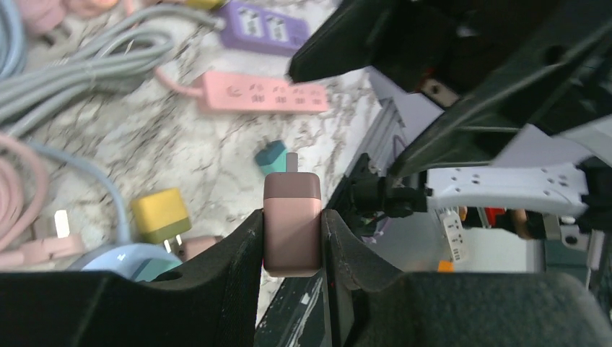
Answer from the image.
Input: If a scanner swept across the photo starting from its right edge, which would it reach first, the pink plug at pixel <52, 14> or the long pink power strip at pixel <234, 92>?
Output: the long pink power strip
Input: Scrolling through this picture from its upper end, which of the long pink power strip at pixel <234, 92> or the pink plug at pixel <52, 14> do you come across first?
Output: the pink plug
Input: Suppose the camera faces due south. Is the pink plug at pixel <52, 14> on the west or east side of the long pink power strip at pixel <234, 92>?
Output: east
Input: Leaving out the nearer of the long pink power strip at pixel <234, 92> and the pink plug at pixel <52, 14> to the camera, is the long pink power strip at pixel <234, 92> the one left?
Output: yes
